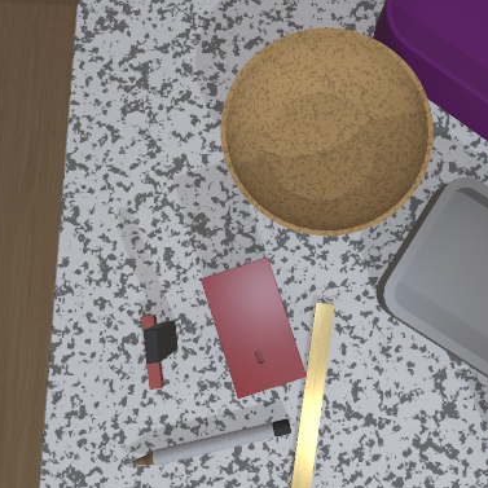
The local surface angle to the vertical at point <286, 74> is 43 deg.
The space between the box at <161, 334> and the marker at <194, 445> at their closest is 7.8 centimetres.
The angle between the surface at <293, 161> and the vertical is 90 deg.
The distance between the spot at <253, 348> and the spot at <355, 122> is 22.0 centimetres.
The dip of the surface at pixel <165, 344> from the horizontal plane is 90 deg.
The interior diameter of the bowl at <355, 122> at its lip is 16.3 centimetres.
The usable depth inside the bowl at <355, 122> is 4.2 centimetres.
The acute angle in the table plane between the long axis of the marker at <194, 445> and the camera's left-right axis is 13 deg.
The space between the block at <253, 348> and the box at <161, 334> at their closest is 4.0 centimetres.
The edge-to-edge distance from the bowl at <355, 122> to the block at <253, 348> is 2.7 centimetres.
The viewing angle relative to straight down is 6 deg.
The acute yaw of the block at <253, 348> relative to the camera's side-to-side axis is 72 deg.
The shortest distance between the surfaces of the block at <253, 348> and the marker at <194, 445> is 3.7 centimetres.
